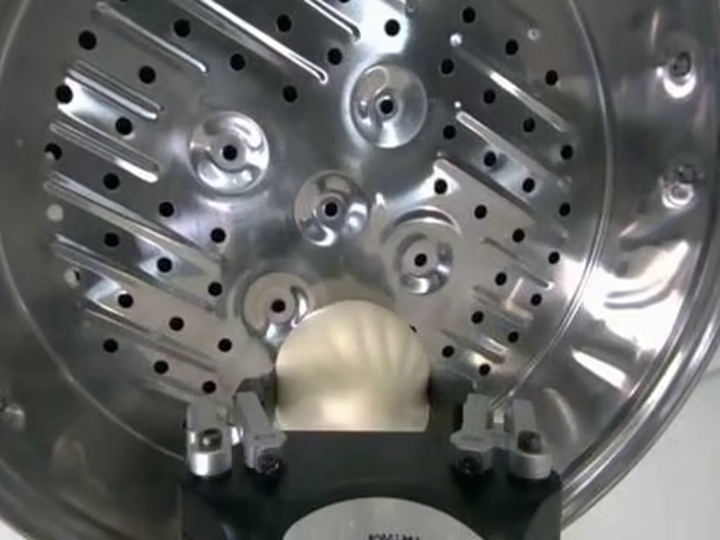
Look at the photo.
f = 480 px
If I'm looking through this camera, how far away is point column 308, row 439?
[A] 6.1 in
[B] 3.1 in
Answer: [A] 6.1 in
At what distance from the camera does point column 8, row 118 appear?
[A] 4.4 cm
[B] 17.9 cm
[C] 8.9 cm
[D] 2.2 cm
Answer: [B] 17.9 cm
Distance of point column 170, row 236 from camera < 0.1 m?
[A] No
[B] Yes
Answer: [A] No
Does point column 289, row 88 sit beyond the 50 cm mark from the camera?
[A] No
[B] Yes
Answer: [A] No
